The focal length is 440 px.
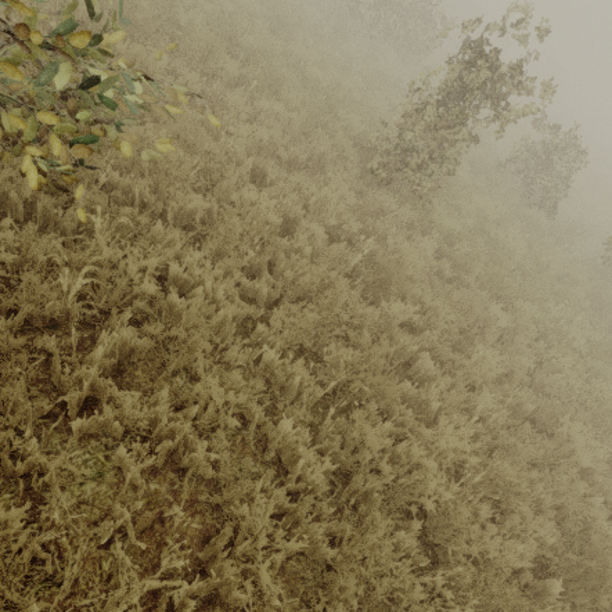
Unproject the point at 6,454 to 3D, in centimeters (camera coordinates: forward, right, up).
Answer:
(274, -182, -91)

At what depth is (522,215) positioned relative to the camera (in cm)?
1101

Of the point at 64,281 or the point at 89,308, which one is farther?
the point at 89,308

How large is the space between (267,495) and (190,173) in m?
3.40

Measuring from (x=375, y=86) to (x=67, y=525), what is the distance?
12894mm

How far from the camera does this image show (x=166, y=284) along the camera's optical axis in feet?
13.9

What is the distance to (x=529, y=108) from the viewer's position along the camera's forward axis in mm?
6575

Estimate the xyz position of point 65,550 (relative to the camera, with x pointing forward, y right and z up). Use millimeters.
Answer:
(2678, -1433, -1460)

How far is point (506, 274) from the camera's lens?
7156 millimetres

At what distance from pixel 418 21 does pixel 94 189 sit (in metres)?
15.7

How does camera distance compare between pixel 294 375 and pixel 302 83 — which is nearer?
pixel 294 375

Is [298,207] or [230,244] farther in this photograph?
[298,207]

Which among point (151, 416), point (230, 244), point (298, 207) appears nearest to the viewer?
point (151, 416)

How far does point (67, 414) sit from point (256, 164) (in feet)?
13.7

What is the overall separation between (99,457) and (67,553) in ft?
1.96

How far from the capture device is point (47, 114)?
2.07m

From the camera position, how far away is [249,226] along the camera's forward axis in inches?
191

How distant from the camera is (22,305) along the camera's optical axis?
3.24 metres

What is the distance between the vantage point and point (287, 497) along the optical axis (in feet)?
10.6

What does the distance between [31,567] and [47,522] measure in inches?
9.0

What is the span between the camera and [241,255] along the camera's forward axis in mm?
4702

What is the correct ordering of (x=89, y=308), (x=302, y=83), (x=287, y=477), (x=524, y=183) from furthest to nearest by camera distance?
(x=524, y=183) > (x=302, y=83) > (x=89, y=308) > (x=287, y=477)

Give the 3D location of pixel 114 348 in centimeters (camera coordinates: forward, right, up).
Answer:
(346, -148, -33)
